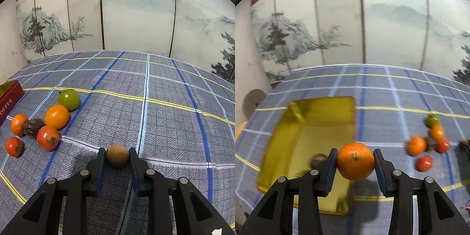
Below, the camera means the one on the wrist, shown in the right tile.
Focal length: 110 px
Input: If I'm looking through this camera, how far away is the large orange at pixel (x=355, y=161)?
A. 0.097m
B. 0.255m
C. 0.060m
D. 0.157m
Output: A
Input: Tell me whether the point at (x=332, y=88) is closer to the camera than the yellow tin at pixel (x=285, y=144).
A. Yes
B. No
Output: B
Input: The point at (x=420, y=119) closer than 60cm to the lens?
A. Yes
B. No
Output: A
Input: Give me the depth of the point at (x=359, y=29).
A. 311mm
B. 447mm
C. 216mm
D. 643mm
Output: D
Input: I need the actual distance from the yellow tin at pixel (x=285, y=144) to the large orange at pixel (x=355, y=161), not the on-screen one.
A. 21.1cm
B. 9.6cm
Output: A
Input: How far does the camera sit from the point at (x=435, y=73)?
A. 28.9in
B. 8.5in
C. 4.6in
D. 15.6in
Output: A
